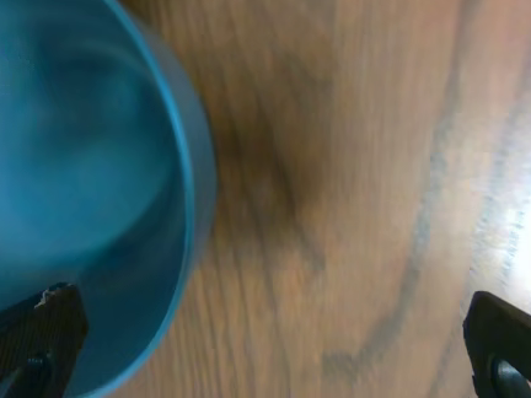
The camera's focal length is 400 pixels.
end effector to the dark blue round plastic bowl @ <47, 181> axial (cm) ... 10.7
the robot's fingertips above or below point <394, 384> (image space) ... above
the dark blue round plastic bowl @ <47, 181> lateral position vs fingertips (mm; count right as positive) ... -112
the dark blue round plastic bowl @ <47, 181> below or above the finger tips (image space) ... above
